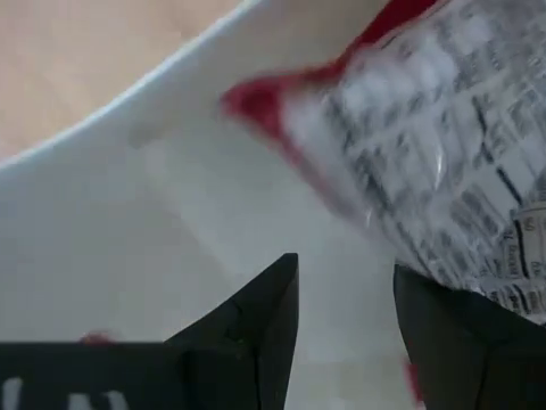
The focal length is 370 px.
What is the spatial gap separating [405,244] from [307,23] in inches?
2.83

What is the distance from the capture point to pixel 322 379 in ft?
0.553

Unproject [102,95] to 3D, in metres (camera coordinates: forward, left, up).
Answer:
(0.125, 0.055, 0.036)

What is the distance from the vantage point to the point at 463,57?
6.7 centimetres

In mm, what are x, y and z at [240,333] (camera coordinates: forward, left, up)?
(61, 5, -21)

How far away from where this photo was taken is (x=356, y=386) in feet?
0.542

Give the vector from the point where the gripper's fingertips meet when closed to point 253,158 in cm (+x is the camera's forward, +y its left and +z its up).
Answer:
(1.8, 2.9, 3.5)

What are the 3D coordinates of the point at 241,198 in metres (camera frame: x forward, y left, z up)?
(0.132, 0.011, 0.002)

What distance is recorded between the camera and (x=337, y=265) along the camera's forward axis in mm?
139

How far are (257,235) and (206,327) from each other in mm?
75

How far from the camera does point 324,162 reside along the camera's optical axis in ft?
0.229

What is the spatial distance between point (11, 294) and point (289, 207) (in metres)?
0.138

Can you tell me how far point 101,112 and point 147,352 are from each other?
4.45 inches

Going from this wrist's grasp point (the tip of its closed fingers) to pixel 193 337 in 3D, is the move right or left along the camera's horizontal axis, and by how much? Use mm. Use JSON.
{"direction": "left", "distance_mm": 35}

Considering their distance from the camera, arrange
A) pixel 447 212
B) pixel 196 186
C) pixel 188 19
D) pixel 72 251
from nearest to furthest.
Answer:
pixel 447 212, pixel 188 19, pixel 196 186, pixel 72 251

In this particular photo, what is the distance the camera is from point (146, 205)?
142mm

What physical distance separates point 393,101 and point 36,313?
187 millimetres

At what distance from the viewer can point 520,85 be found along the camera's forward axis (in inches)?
2.67

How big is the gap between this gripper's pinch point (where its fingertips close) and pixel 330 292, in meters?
0.042

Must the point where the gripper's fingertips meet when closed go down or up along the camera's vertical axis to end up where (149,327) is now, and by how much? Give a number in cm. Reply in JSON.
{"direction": "down", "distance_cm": 3.6}

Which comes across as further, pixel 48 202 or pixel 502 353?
pixel 48 202

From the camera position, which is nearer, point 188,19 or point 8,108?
point 188,19

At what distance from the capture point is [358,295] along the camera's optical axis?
0.473 feet

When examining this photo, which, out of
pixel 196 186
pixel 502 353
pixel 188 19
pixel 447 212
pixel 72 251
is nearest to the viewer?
pixel 502 353

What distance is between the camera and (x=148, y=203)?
0.465 feet

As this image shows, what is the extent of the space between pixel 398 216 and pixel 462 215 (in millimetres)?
14

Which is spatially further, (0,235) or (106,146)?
(0,235)
